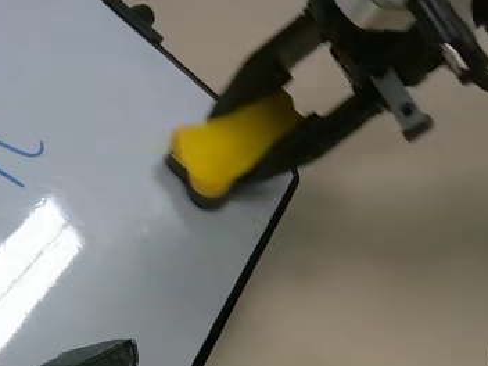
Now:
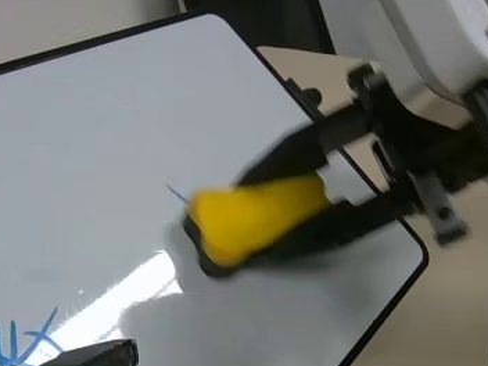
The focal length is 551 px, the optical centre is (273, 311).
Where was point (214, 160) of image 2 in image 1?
[40, 98]
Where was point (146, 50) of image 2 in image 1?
out of view
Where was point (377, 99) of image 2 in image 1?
moved
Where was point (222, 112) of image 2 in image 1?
[38, 43]
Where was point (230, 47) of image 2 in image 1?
out of view
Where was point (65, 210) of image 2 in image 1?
out of view
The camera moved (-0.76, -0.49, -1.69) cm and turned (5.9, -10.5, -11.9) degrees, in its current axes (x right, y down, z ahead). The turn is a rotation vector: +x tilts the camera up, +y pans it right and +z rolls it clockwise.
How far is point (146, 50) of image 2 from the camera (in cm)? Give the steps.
Match in image 1: out of view, so can't triangulate
Estimated depth ≈ 27.2 cm
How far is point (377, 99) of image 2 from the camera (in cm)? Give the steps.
Match in image 1: it moved, so can't triangulate
Estimated depth ≈ 21.1 cm
